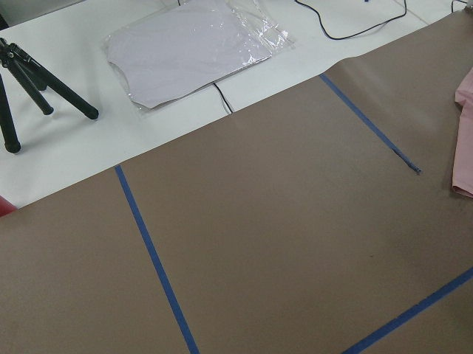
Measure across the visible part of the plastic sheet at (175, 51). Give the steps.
Real span ≈ 39.6 cm
Edges: (124, 75), (262, 13)
Apparent span = √((262 - 124)² + (75 - 13)²) = 151 px
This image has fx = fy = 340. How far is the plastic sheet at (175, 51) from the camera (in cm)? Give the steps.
Depth = focal length × real span / apparent span = 340 × 39.6 / 151 = 89.2 cm
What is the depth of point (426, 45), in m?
0.665
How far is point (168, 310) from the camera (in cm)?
44.1
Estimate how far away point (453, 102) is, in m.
0.587
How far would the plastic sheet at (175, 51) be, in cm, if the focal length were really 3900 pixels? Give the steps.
Depth = focal length × real span / apparent span = 3900 × 39.6 / 151 = 1022.8 cm
